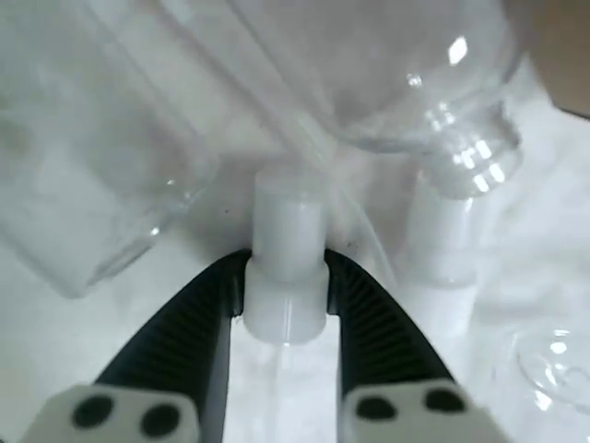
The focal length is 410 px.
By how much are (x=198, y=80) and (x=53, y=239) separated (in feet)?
0.212

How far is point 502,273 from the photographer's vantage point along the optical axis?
0.139 m

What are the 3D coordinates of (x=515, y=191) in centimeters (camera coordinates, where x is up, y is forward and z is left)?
(0.9, 12.6, -6.4)

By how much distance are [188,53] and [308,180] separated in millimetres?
45

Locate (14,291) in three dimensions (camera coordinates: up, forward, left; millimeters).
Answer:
(-22, 129, 90)

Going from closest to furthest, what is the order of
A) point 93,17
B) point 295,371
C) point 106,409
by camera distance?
point 106,409, point 93,17, point 295,371

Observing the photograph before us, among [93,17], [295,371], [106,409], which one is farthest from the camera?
[295,371]

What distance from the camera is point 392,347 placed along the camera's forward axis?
0.308 feet

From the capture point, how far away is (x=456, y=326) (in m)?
0.138

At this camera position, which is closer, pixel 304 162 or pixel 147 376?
pixel 147 376

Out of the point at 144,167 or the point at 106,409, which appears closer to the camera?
the point at 106,409

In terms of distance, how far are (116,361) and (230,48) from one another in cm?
7.8

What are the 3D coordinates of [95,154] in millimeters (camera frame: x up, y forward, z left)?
(18, 115, 57)

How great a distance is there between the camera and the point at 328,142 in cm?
11.8

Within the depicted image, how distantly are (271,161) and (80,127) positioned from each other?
0.052 m

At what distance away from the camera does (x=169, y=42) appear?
0.343 feet

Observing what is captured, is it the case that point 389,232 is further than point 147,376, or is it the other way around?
point 389,232

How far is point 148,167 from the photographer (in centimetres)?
11.7

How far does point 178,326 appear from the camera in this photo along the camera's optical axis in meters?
0.100

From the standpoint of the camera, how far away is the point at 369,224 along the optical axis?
0.129 meters

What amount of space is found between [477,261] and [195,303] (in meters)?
0.089

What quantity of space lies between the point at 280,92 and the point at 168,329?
0.218 ft

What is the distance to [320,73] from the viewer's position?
0.350 ft
